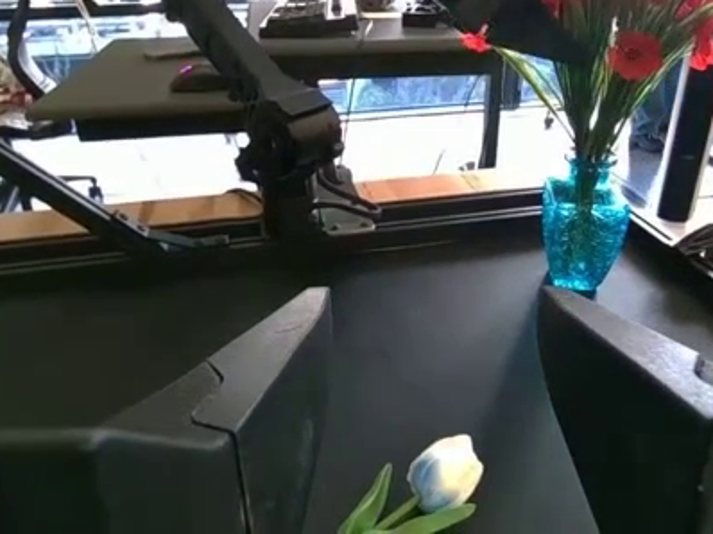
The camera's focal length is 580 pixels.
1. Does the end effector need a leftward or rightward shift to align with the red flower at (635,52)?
Right
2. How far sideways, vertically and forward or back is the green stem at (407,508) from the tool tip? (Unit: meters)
Left by 0.001 m; down by 0.222 m; forward by 0.157 m
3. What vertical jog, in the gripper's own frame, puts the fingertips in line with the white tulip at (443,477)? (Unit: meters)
Down by 0.199 m
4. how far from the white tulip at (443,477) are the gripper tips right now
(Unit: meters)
0.255 m
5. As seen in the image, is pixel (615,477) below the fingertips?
Yes
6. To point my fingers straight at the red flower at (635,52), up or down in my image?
Up
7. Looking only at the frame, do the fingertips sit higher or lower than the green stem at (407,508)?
Higher
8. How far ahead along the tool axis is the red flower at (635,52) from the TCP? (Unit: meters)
0.311 m
